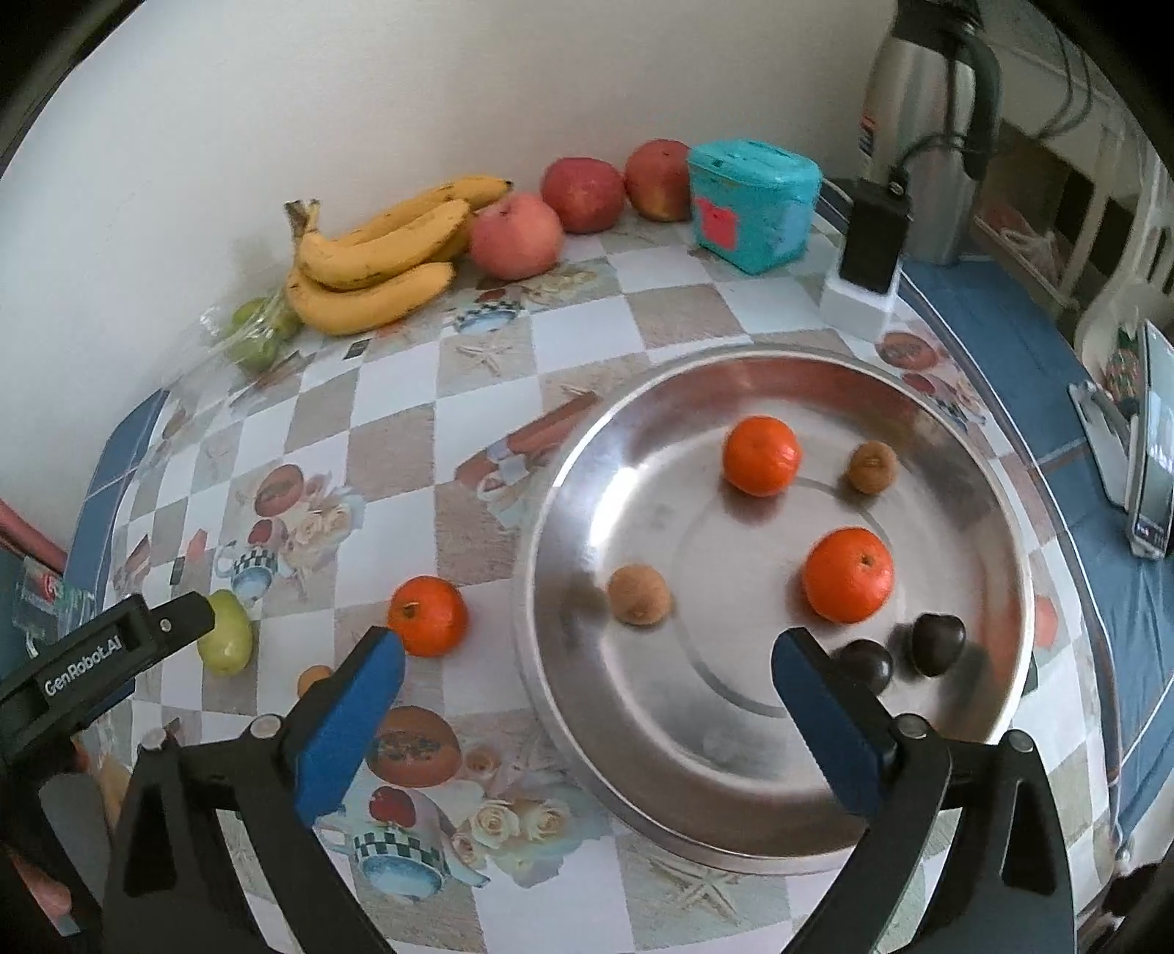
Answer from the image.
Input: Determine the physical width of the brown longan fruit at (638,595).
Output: 2.6 cm
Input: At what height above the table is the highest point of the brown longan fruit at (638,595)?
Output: 1.9 cm
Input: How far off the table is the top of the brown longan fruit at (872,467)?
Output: 2.2 cm
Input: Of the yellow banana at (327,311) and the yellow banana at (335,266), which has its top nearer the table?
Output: the yellow banana at (327,311)
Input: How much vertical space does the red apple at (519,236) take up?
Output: 5.5 cm
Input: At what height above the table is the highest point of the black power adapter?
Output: 10.4 cm
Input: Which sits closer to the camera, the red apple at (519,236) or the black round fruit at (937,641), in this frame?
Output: the black round fruit
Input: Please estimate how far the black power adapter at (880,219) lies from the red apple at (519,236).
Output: 24.2 cm
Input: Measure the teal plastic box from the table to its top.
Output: 8.6 cm
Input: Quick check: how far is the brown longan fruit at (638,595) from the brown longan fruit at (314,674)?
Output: 16.2 cm
